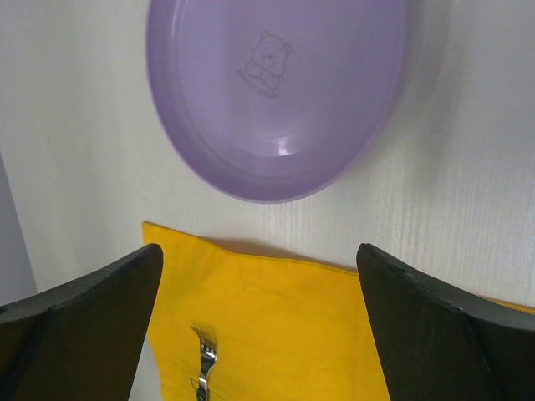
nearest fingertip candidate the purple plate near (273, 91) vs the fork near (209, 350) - The purple plate.
